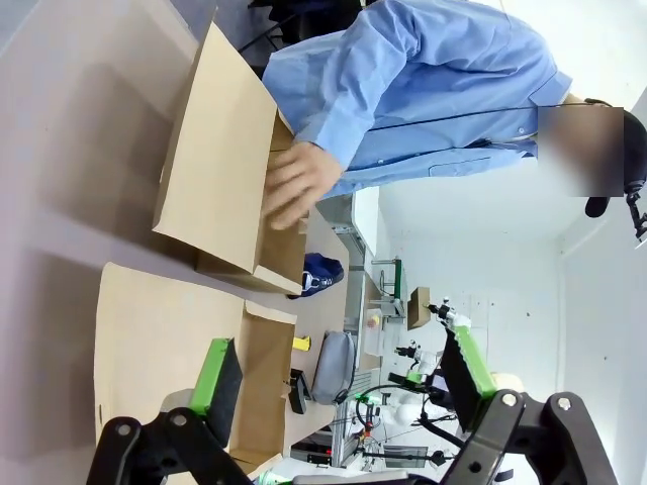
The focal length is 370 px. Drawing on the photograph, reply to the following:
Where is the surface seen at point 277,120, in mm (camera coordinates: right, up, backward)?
(-69, 190, -523)

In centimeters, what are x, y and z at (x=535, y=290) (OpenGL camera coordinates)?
(234.4, -47.2, -357.5)

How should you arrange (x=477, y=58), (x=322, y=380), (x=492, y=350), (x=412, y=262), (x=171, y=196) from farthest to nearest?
(x=412, y=262) > (x=492, y=350) > (x=322, y=380) > (x=477, y=58) > (x=171, y=196)

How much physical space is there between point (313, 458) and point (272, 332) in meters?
1.850

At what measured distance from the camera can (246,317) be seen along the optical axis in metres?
0.590

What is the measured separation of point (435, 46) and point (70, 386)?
2.231ft

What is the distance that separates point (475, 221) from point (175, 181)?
394.3 centimetres

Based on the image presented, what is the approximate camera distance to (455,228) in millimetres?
3986

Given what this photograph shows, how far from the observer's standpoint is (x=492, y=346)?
349.3cm

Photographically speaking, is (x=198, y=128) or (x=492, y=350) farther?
(x=492, y=350)

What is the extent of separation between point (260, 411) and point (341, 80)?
53.5cm

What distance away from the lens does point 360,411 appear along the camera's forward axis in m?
2.125

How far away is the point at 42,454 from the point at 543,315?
165.62 inches

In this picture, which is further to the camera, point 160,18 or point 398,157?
point 398,157

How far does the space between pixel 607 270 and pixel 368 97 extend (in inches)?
134.70

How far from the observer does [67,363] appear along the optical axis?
0.868ft

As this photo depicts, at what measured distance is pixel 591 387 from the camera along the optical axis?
8.423 ft

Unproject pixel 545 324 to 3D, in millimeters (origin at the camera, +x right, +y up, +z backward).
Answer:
(2400, -833, -3403)

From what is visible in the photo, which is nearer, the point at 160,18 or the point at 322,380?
the point at 160,18

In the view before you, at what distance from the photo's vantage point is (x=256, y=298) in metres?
0.629

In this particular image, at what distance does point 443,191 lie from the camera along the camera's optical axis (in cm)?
348.0

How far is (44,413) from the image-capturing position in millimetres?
230

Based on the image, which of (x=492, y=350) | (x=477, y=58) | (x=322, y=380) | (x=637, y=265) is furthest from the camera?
(x=492, y=350)
